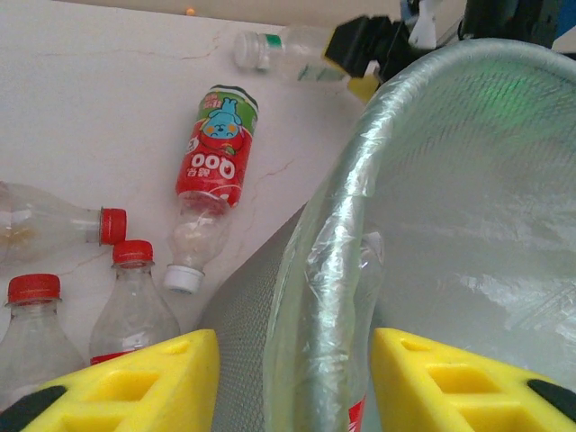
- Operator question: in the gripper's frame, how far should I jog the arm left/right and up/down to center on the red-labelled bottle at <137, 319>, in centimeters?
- left 11 cm, then down 11 cm
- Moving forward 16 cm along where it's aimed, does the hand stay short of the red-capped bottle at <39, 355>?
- no
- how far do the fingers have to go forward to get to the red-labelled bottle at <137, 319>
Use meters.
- 0.13 m
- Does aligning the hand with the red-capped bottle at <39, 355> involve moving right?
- no
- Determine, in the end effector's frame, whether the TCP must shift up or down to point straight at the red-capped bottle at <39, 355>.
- down
